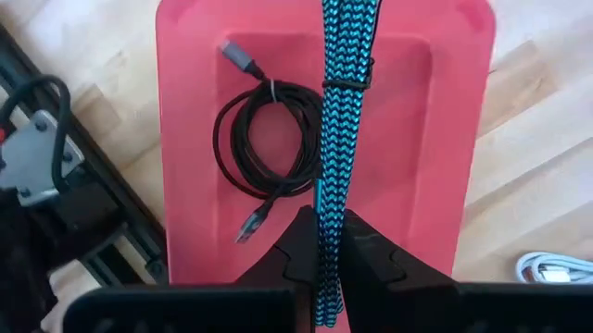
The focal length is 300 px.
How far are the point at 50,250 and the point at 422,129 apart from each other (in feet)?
0.919

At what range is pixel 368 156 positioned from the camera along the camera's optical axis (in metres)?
0.245

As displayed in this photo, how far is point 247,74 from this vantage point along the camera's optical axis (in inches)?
9.14

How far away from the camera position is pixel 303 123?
8.90 inches

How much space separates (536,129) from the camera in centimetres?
23.3

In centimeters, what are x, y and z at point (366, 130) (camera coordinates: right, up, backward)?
(5.4, 3.1, -24.0)

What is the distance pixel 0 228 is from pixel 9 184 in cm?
10.7

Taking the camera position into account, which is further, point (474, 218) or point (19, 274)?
point (474, 218)

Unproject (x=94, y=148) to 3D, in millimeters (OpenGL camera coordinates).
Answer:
(-169, 17, -245)

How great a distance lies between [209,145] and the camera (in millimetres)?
240

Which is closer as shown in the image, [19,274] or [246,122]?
[19,274]

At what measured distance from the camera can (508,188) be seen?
24.5 centimetres

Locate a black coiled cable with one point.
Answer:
(264,149)

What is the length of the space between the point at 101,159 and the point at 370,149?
0.221 meters

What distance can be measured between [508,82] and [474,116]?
3.4 cm

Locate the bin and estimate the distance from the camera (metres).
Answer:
[408, 139], 0.240 metres

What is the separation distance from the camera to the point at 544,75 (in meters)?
0.223

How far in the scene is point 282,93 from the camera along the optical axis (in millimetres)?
222

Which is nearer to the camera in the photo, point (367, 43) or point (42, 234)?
point (367, 43)
